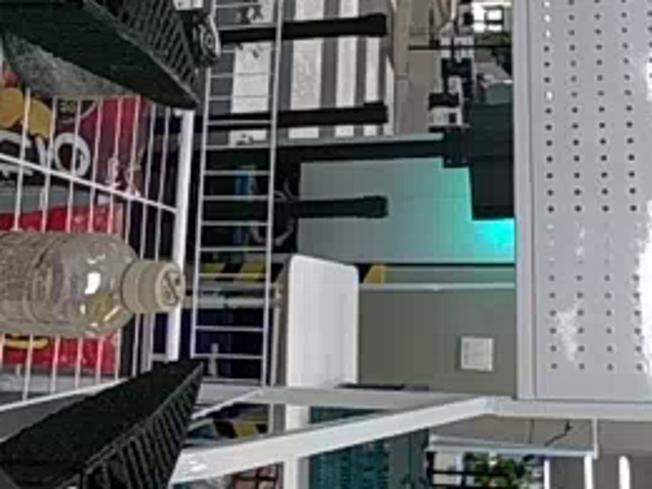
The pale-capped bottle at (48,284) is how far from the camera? The depth of the pale-capped bottle at (48,284) is 0.32 m.
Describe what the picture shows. A sideways view shows two black ribbed gripper fingers on either side of a clear bottle, with white wire racks, red packaging, a perforated white panel and a teal glow on the wall behind.
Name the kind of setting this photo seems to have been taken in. An indoor space with store-style shelving
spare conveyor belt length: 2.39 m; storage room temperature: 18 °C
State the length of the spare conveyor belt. The spare conveyor belt is 2.39 m long.
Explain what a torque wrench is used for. A torque wrench is used to tighten a nut or bolt to a specific torque.
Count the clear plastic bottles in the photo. There is one clear plastic bottle.
